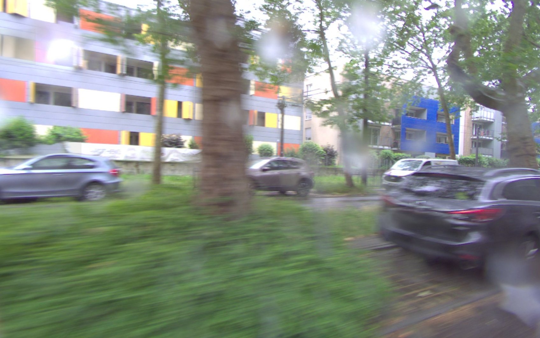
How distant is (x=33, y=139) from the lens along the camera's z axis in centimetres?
1760

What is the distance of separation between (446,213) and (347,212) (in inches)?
131

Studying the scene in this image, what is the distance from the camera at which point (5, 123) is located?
18.0 m

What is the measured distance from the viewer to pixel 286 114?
3206cm

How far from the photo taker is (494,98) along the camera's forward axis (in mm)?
9026

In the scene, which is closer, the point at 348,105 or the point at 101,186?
the point at 101,186

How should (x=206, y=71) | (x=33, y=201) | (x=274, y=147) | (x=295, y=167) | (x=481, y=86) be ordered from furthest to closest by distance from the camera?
(x=274, y=147), (x=295, y=167), (x=481, y=86), (x=33, y=201), (x=206, y=71)

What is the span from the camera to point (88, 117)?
23.1 m

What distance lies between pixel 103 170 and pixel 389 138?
37.2 metres

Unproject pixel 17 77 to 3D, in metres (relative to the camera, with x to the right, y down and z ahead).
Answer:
(-17.02, -5.90, 20.91)

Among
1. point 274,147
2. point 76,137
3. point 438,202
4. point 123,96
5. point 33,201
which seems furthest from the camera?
point 274,147

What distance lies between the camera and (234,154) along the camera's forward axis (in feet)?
12.8

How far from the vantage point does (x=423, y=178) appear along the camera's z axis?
435 centimetres

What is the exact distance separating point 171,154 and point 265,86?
17.0 meters

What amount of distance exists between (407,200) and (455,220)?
0.73 m

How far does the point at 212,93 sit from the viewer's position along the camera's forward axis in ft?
12.5

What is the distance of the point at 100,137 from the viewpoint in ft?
77.3

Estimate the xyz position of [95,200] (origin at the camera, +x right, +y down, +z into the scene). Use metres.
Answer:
(-5.30, 0.93, 9.44)

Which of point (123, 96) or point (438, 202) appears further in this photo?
point (123, 96)

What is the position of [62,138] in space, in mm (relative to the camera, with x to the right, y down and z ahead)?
(-12229, -1714, 18334)

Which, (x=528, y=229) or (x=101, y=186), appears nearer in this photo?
(x=528, y=229)

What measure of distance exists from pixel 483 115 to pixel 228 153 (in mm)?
57441

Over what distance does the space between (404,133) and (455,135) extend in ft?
30.3
